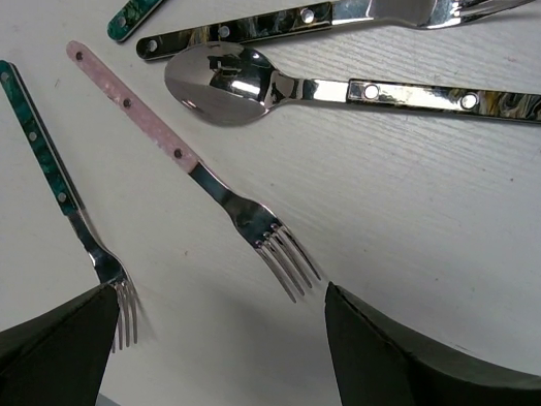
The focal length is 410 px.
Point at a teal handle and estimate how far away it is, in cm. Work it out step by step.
Position in the image: (21, 100)
Edges: (1, 59), (73, 211)
Span in pixels = √((73 - 1)² + (211 - 59)²) = 168 px
Actual span ≈ 11.5 cm
Depth = focal length × actual span / span in pixels = 410 × 11.5 / 168 = 28.1 cm
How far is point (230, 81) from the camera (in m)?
0.21
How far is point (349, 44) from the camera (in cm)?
21.4
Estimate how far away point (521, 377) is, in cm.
7.4
